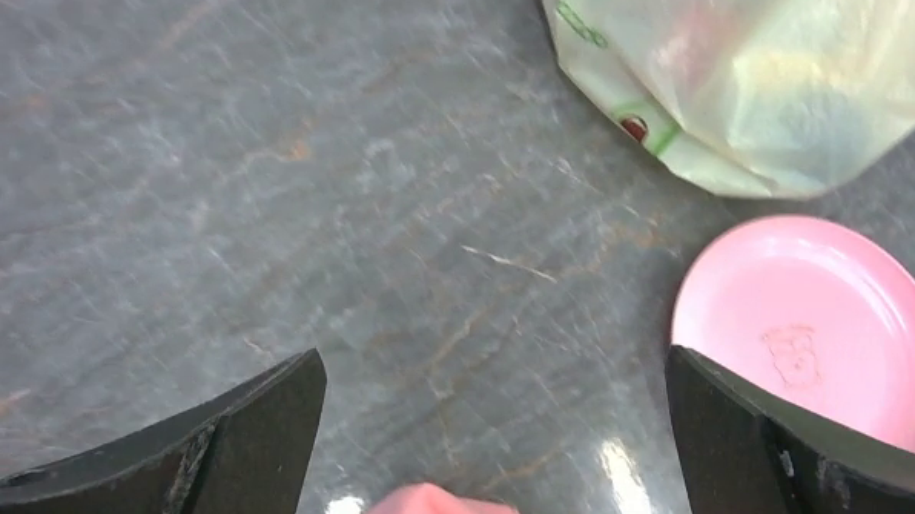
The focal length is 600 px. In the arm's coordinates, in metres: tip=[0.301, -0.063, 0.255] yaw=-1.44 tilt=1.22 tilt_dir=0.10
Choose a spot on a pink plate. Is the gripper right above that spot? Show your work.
Pink plate: at (796, 303)
Where the gripper would land: (465, 443)
Gap right in the image ≈ 0.233 m
Gap up in the image ≈ 0.095 m
Image right, in the arm's axes = (cos(yaw), sin(yaw)) = (cos(-1.44), sin(-1.44)) = (0.130, -0.991)
Image up, in the arm's axes = (-sin(yaw), cos(yaw)) = (0.991, 0.130)
Move = gap right × image right + gap up × image up = 0.233 × (0.130, -0.991) + 0.095 × (0.991, 0.130) = (0.124, -0.219) m
Target = tip + move = (0.301, -0.063) + (0.124, -0.219) = (0.425, -0.282) m
Length of the move = √(0.124² + (-0.219)²) = 0.252 m
Lined up (within 0.02 m)? 0.252 ≥ 0.02, so no
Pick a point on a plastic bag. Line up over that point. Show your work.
Plastic bag: at (765, 49)
Where the gripper would land: (465, 443)
Gap right in the image ≈ 0.161 m
Gap up in the image ≈ 0.202 m
Image right, in the arm's axes = (cos(yaw), sin(yaw)) = (cos(-1.44), sin(-1.44)) = (0.130, -0.991)
Image up, in the arm's axes = (-sin(yaw), cos(yaw)) = (0.991, 0.130)
Move = gap right × image right + gap up × image up = 0.161 × (0.130, -0.991) + 0.202 × (0.991, 0.130) = (0.221, -0.133) m
Target = tip + move = (0.301, -0.063) + (0.221, -0.133) = (0.522, -0.196) m
Length of the move = √(0.221² + (-0.133)²) = 0.258 m
Lined up to begin with (within 0.02 m)? 0.258 ≥ 0.02, so no
